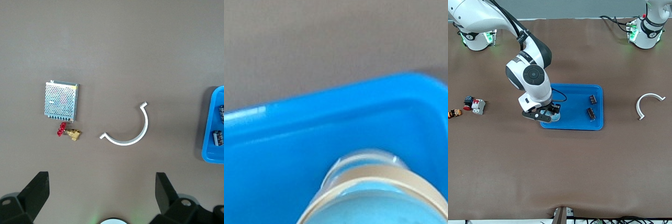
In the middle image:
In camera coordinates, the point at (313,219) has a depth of 0.131 meters.
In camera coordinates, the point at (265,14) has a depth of 0.279 meters.
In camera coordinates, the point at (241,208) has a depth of 0.302 meters.
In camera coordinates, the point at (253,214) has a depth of 0.302 meters.
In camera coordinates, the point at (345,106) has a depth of 0.247 meters.
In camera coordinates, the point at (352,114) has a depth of 0.274 meters.
